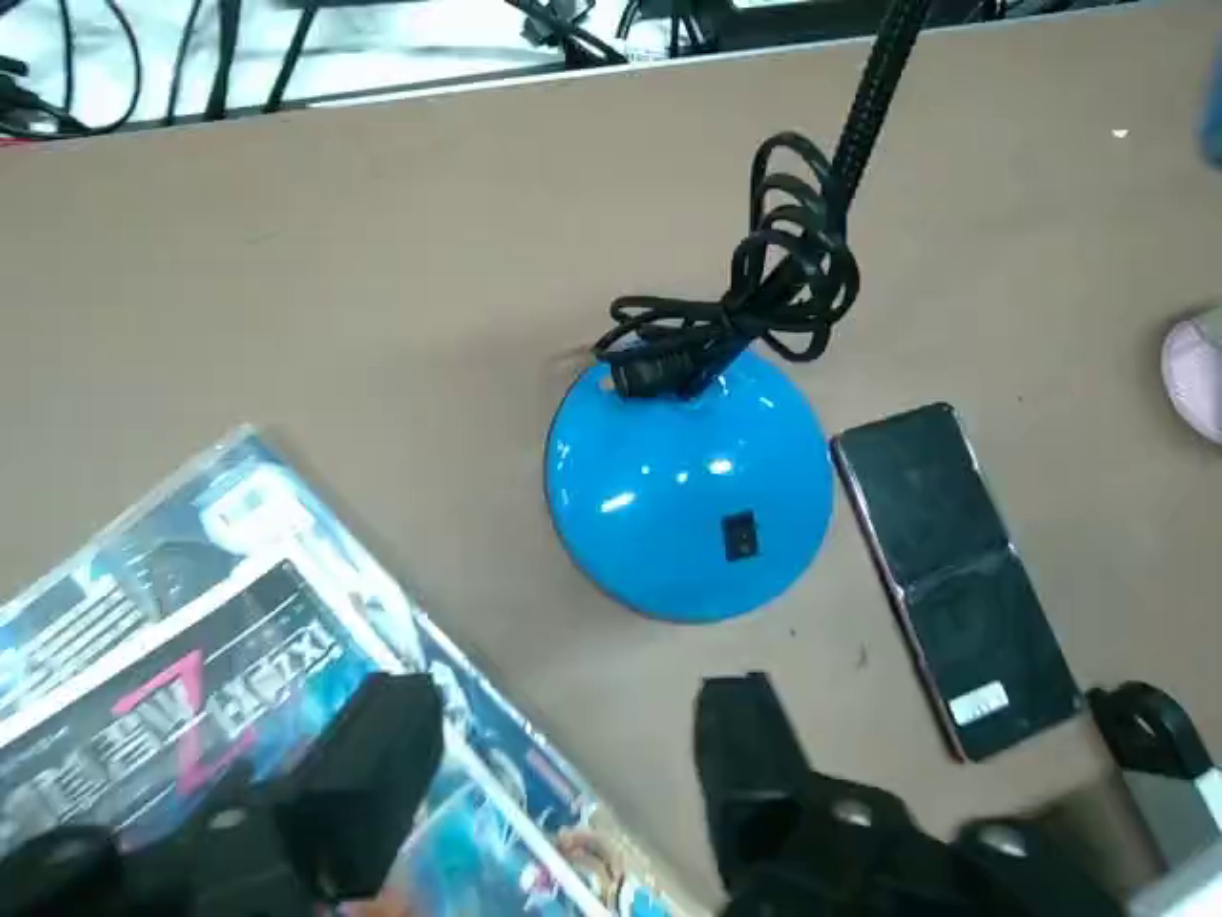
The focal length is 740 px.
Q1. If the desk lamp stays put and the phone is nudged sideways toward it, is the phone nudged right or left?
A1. left

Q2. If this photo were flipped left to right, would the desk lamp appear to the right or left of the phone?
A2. right

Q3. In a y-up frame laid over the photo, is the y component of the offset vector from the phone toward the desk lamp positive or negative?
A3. positive

